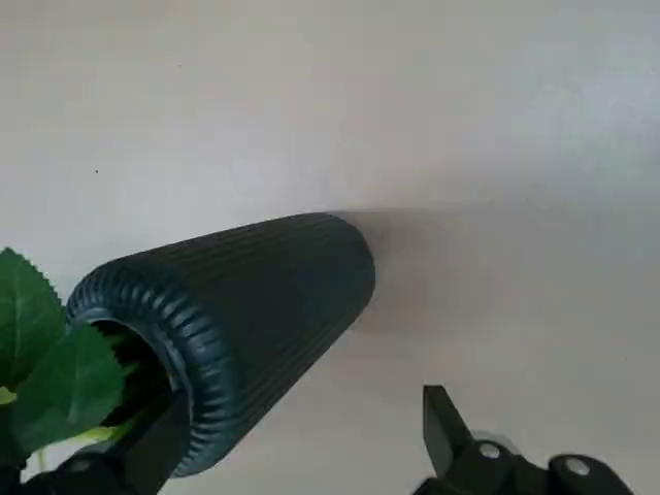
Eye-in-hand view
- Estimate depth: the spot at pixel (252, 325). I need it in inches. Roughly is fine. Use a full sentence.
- Measured from the camera, the spot at pixel (252, 325) is 6 inches away.
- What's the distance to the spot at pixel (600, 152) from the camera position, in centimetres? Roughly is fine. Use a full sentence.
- The spot at pixel (600, 152) is at a depth of 25 centimetres.
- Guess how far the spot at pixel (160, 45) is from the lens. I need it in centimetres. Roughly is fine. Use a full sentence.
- The spot at pixel (160, 45) lies at roughly 34 centimetres from the camera.
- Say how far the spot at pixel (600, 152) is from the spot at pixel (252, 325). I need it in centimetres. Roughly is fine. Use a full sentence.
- The distance of the spot at pixel (600, 152) from the spot at pixel (252, 325) is about 24 centimetres.
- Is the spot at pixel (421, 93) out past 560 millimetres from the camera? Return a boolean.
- False
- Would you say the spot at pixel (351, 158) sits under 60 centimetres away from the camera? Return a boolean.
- True
